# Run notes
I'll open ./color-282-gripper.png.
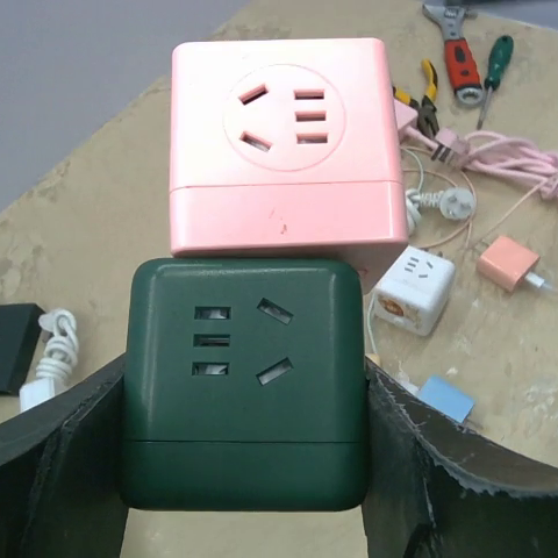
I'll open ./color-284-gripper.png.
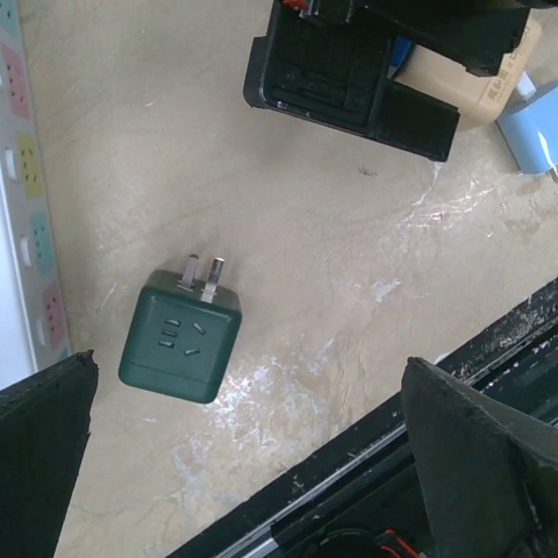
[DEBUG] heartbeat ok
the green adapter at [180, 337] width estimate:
0.056 m
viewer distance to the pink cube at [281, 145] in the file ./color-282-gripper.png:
0.124 m
